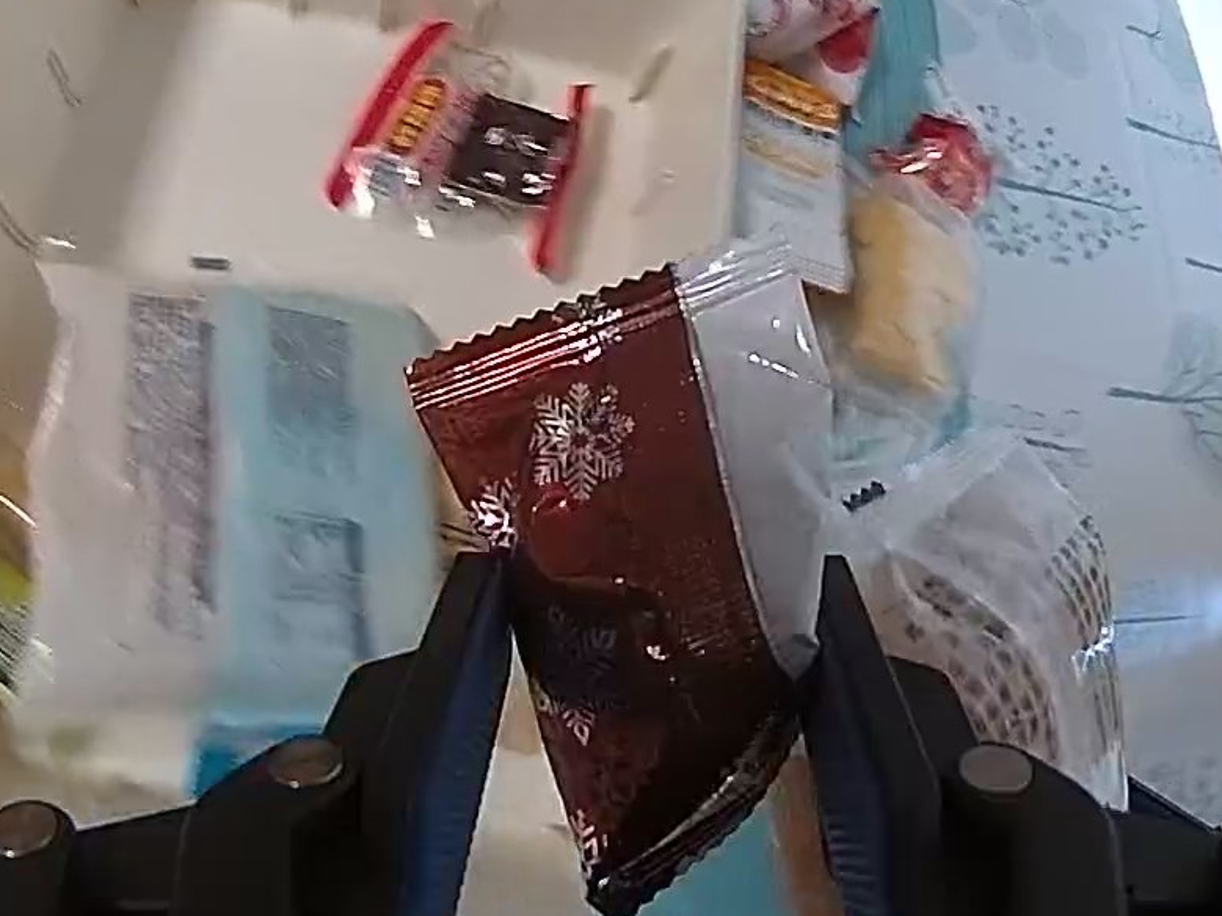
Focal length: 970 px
[request] In a camera coordinate system whose z axis points into the scene, would the red strip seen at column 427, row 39 sit at a lower z than the brown foil packet seen at column 567, row 421?
(A) no
(B) yes
[reply] (A)
[request] For a loop over y counting down from height-1 in top-left-origin pixel coordinates, which is reached first, the red strip or the brown foil packet seen at column 567, row 421?
(A) the brown foil packet
(B) the red strip
[reply] (A)
